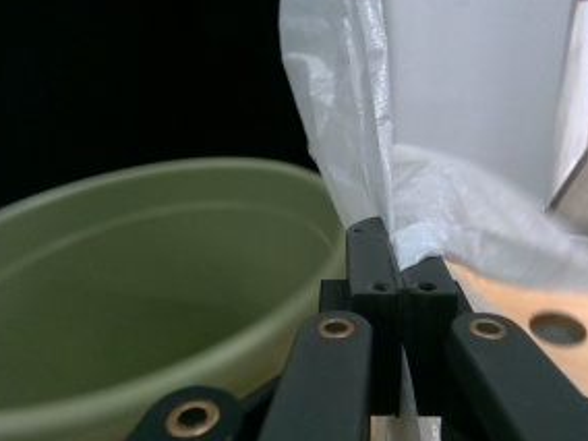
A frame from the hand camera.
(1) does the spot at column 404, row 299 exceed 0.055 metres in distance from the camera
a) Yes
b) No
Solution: a
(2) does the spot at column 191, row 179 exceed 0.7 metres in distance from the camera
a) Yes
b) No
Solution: b
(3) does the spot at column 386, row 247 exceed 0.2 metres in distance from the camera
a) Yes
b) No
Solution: b
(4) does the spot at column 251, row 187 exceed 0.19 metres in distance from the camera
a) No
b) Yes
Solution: b
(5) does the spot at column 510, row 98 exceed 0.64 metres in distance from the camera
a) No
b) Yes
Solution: b
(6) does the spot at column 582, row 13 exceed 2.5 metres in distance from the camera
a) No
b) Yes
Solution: a
